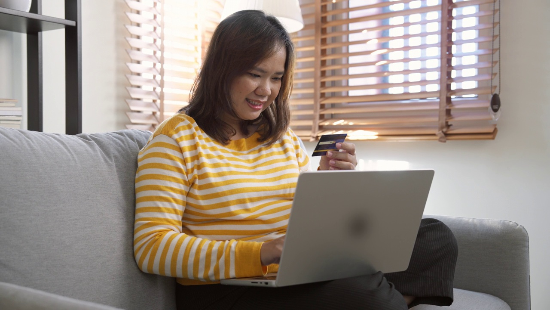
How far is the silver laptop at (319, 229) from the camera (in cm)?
89.8
